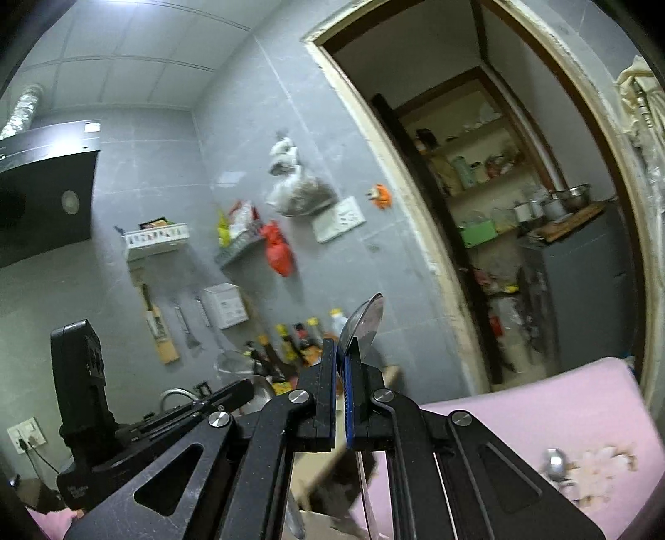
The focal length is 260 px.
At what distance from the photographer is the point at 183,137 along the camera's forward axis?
1.016m

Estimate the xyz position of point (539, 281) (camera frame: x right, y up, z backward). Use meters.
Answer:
(0.937, -0.005, -0.891)

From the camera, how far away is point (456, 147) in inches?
63.82

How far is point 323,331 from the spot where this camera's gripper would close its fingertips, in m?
0.808

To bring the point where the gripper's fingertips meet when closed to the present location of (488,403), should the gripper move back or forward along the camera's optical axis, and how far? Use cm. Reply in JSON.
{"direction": "forward", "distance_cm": 24.4}

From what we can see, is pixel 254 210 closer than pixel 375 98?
Yes

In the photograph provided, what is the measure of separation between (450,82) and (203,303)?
217.2 cm

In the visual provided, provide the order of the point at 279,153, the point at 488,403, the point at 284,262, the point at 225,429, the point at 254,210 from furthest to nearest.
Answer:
1. the point at 254,210
2. the point at 284,262
3. the point at 279,153
4. the point at 488,403
5. the point at 225,429

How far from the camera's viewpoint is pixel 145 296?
0.717m

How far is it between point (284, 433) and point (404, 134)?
5.510ft

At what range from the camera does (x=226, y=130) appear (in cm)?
95.9

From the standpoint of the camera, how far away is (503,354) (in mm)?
1349

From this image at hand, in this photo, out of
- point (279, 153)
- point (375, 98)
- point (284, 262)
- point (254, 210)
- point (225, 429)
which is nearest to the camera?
point (225, 429)

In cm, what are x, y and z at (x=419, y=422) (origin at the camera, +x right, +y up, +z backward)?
(2.5, -4.2, -6.4)

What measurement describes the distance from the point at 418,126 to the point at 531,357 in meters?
1.937

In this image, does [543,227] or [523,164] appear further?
[523,164]

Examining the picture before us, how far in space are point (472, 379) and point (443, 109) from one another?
1970 millimetres

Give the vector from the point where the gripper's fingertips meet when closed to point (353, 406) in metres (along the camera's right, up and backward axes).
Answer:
(0.005, -0.005, 0.052)

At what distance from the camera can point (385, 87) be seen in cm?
160.7

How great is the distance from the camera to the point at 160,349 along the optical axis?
0.706 metres

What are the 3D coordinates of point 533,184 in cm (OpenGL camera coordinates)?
(148.8, 71.9, -137.8)

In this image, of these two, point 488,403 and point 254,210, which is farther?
point 254,210

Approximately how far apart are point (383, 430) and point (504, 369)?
1840mm

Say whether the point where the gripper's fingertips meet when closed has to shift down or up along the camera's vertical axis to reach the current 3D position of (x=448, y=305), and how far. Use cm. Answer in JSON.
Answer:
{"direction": "down", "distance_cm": 3.4}

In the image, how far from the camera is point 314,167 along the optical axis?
2.554ft

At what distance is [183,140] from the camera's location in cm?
101.2

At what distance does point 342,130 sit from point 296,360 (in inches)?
31.65
